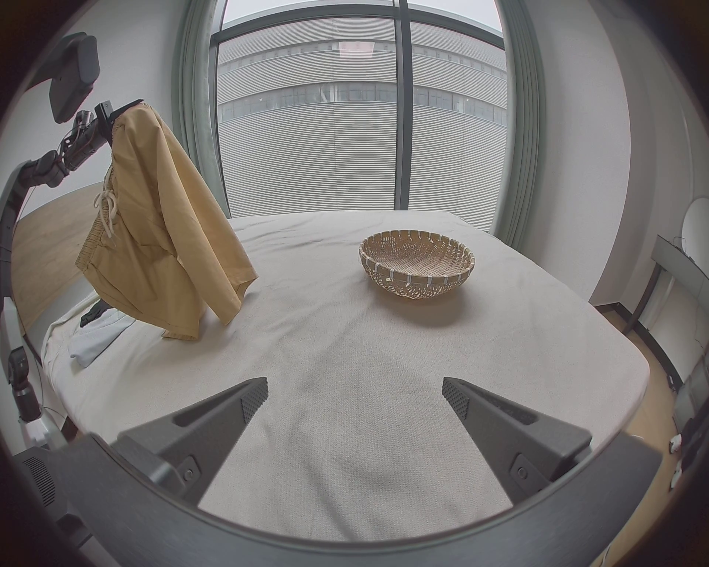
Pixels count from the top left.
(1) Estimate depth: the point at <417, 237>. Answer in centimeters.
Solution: 55.6
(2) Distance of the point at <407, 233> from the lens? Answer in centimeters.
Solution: 55.8
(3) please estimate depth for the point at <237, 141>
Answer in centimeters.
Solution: 112.8
